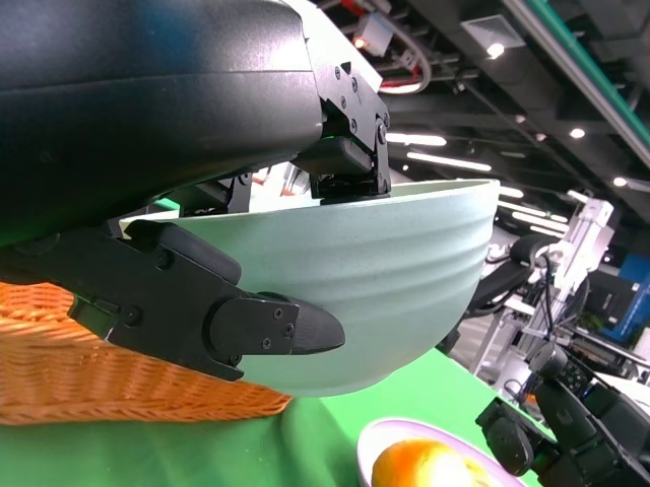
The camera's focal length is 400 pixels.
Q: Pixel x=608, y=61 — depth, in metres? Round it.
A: around 3.84 m
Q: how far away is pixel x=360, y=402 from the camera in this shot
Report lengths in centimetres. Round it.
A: around 46 cm
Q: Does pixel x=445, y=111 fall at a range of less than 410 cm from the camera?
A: no
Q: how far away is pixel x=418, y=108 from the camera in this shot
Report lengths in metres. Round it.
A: around 5.83 m
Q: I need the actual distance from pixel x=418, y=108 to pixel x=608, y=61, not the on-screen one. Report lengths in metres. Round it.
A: around 2.46 m
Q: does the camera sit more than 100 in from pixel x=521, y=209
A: yes
